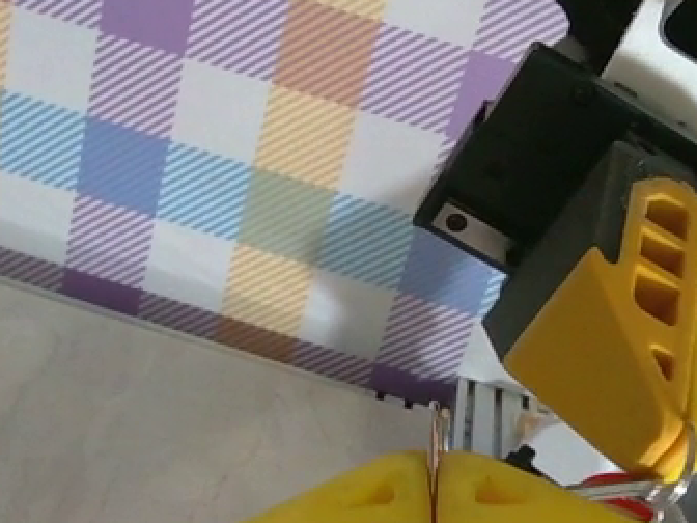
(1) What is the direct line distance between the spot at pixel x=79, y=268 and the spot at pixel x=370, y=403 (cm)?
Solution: 35.1 centimeters
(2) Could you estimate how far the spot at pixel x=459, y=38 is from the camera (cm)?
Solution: 73.4 centimeters
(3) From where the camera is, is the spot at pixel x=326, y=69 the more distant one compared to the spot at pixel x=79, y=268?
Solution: no
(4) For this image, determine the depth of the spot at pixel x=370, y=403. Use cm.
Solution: 80.5 centimeters
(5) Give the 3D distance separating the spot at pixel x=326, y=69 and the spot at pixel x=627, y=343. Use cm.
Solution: 65.4 centimeters
